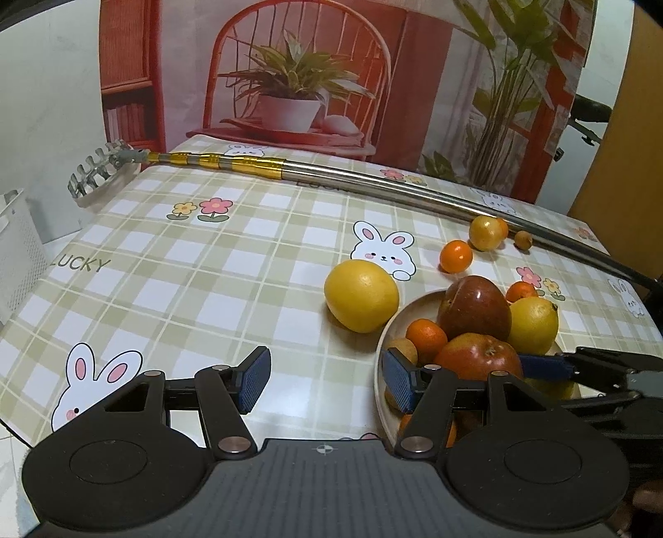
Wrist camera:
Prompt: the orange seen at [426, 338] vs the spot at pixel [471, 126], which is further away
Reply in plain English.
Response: I think the spot at pixel [471, 126].

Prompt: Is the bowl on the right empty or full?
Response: The bowl is full, piled with fruit.

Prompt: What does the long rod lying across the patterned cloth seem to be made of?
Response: Shiny metal

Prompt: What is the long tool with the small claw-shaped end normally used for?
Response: It looks like a back scratcher, used for scratching hard-to-reach spots on the back.

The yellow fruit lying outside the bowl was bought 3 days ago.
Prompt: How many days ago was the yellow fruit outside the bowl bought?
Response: 3 days ago

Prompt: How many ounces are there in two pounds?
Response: There are 32 ounces in two pounds.

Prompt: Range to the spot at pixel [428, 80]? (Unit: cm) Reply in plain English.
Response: It's roughly 55.2cm from the lens.

